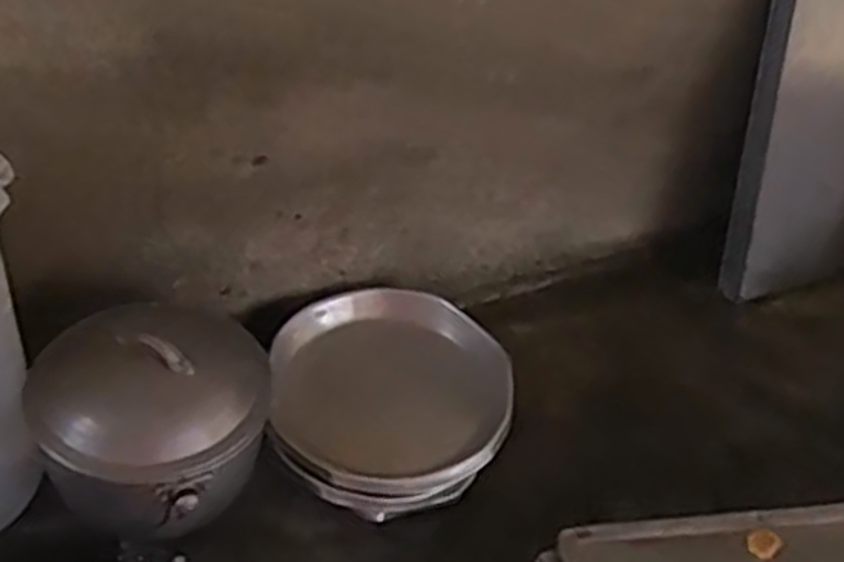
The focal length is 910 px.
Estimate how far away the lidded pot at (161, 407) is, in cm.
66.3
